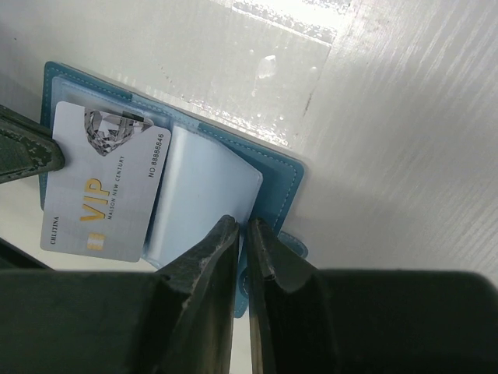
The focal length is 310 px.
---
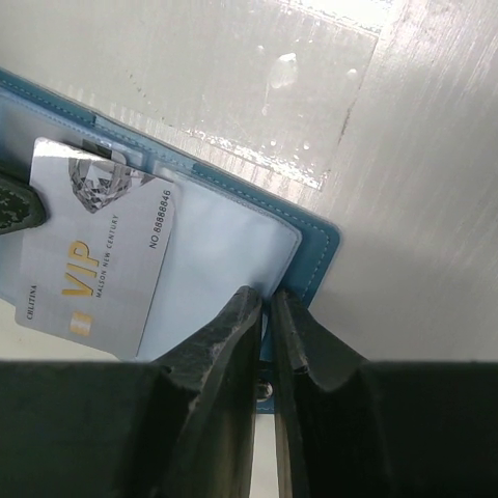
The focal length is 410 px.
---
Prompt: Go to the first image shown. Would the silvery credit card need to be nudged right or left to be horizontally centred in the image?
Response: right

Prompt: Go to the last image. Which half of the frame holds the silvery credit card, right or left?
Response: left

